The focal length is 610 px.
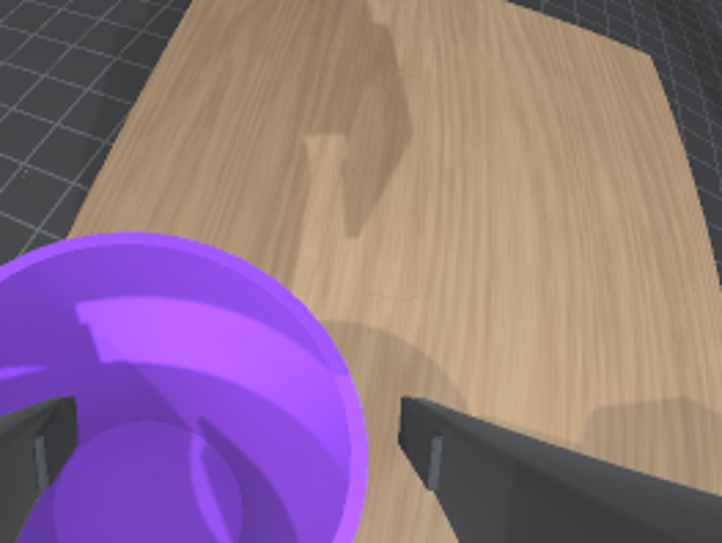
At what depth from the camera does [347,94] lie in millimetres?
269

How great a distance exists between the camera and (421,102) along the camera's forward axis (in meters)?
0.278

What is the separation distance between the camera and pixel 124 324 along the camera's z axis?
13.3 cm

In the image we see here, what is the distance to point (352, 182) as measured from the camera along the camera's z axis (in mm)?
242

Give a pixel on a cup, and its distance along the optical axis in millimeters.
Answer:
(157, 456), 164 millimeters

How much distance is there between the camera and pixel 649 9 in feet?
1.368
